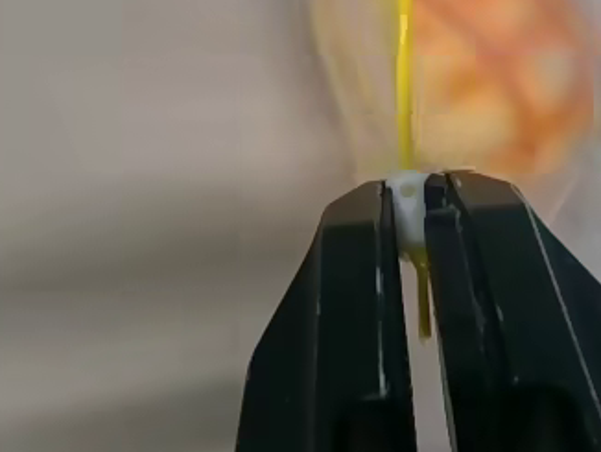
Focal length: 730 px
Q: Please verify whether the lens is less than 40 cm from point column 89, row 273. Return a boolean.
A: true
Q: I want to know how far point column 148, row 390 is from the camera. Tell me briefly.
A: Roughly 14.9 cm from the viewpoint.
Q: Which is more close to camera, point column 491, row 229 or point column 244, row 150? Answer in a sentence.
A: Point column 491, row 229 is closer.
Q: Work out how far point column 587, row 338 is from point column 378, row 255. Answer in a sentence.
A: My estimate is 2.2 cm.
Q: How far apart, point to point, are point column 89, row 273 and point column 148, row 390? Tell me briefly.
A: About 2.6 cm, straight-line.
